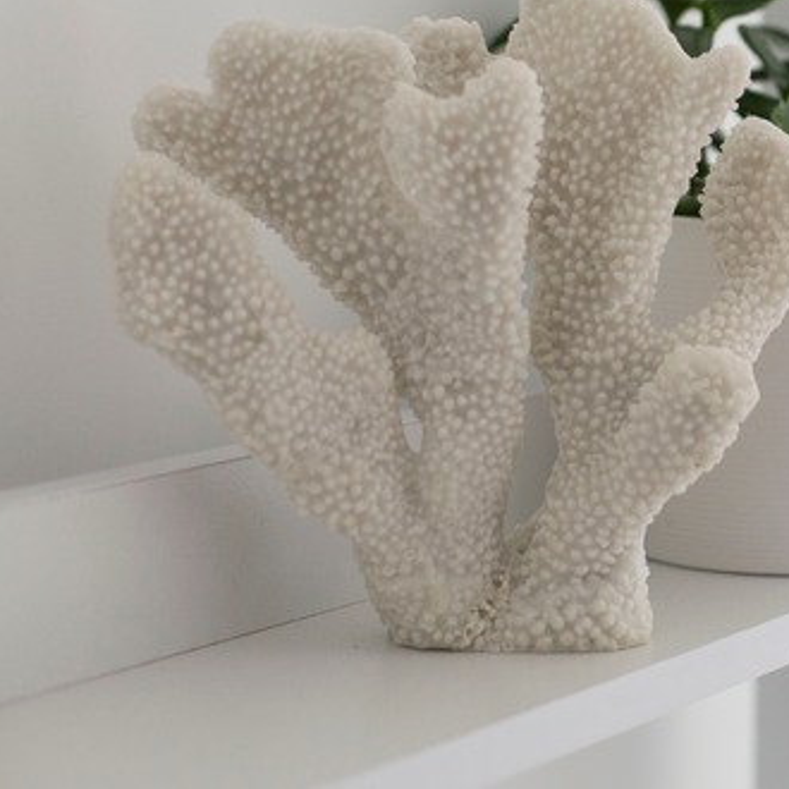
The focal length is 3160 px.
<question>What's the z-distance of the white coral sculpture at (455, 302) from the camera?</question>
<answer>94 centimeters</answer>
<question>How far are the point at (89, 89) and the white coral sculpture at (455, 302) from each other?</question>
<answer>16 centimeters</answer>
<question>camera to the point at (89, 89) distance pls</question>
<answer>102 centimeters</answer>
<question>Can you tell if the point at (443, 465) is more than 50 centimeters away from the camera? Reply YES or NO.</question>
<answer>YES</answer>
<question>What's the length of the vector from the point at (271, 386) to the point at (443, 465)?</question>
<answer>6 centimeters</answer>
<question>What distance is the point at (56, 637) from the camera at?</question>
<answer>94 centimeters</answer>
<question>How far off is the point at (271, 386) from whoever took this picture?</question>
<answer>93 centimeters</answer>
